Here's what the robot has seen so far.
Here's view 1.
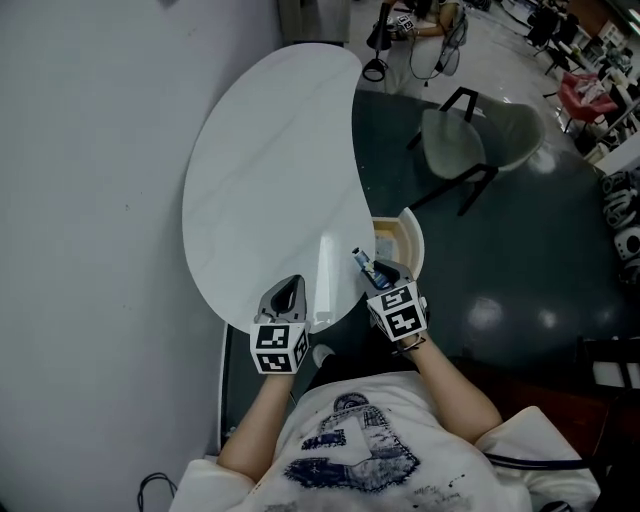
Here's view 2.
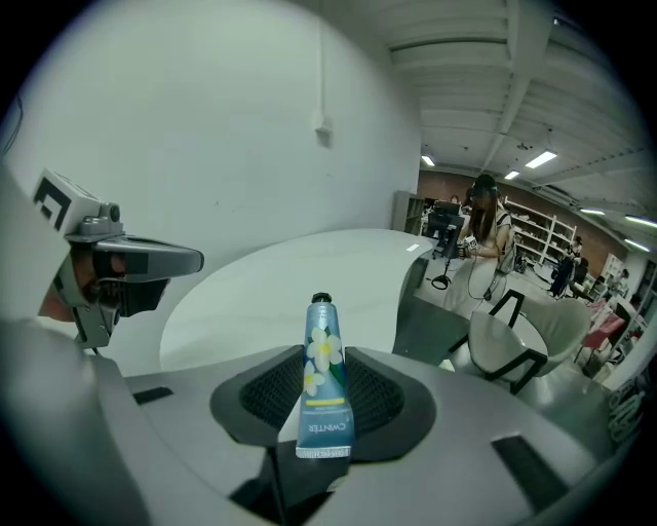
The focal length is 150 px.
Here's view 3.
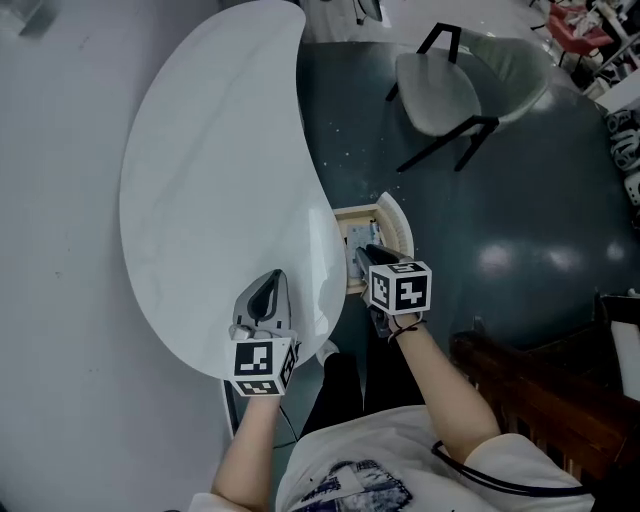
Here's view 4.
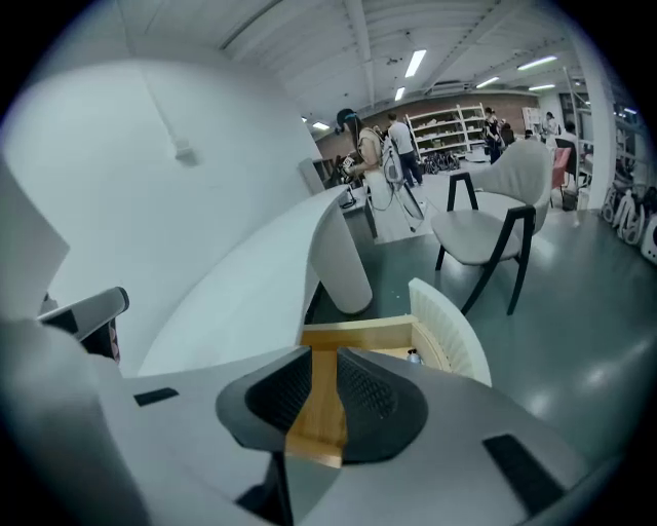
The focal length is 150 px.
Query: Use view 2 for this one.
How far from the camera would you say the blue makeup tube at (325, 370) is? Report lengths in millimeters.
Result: 99 millimetres.
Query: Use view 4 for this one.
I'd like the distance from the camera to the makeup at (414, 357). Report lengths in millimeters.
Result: About 261 millimetres.
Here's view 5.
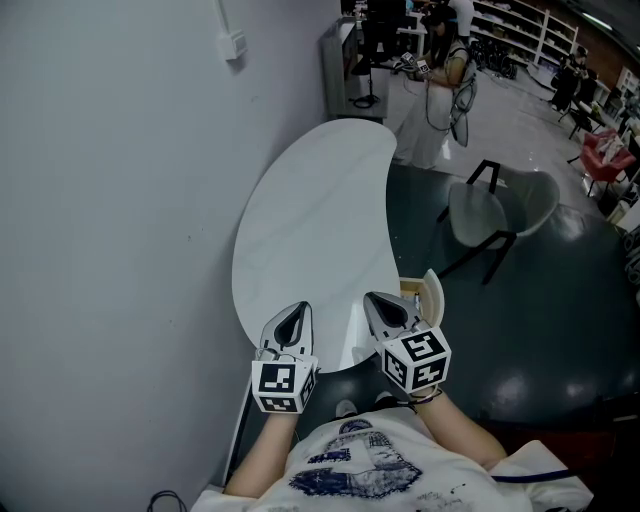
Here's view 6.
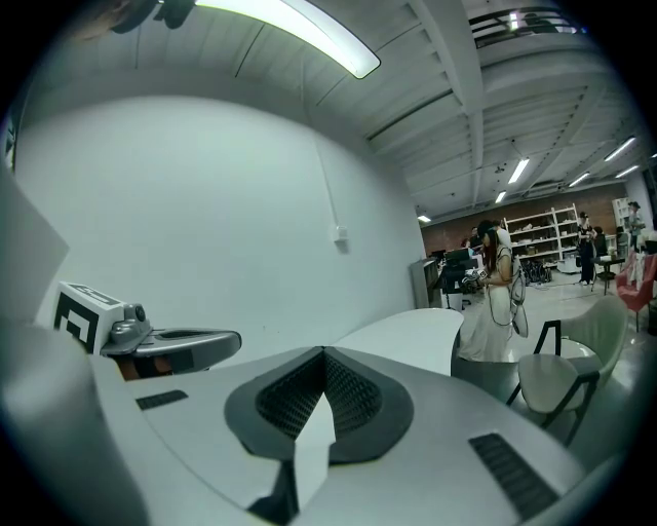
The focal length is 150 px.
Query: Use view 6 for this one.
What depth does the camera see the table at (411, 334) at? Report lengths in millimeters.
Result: That's 692 millimetres.
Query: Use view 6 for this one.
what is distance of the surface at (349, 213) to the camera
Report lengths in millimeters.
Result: Roughly 1011 millimetres from the viewpoint.
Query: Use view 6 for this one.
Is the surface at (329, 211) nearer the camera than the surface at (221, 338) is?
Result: No
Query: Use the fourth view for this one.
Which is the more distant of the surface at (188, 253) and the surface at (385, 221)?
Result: The surface at (385, 221).
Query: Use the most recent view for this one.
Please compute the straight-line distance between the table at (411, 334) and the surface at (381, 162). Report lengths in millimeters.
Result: The distance is about 1866 millimetres.
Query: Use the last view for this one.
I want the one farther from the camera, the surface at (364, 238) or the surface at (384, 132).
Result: That would be the surface at (384, 132).
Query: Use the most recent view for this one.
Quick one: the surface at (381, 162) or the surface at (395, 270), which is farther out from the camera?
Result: Farther: the surface at (381, 162)
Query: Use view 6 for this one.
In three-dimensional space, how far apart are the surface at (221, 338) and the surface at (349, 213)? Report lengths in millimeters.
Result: Somewhere around 1024 millimetres.
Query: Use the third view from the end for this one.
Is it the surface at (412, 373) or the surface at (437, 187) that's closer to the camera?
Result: That would be the surface at (412, 373).
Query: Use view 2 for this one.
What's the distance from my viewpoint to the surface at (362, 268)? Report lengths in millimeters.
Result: It's 508 millimetres away.
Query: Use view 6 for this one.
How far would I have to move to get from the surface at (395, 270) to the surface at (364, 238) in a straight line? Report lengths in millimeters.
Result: Approximately 501 millimetres.
